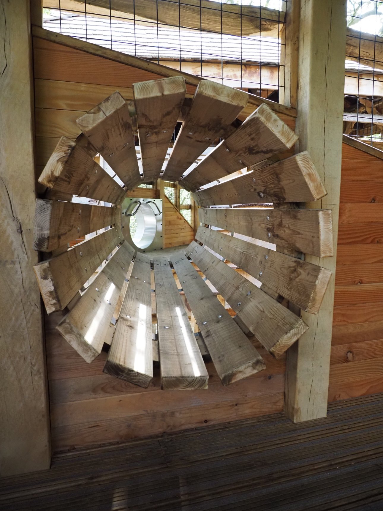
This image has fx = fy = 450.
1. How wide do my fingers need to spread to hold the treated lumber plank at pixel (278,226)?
About 12 cm.
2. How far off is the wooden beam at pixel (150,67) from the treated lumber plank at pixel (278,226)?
Estimated: 73 cm.
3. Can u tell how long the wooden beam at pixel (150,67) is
I'd put the wooden beam at pixel (150,67) at 98 cm.
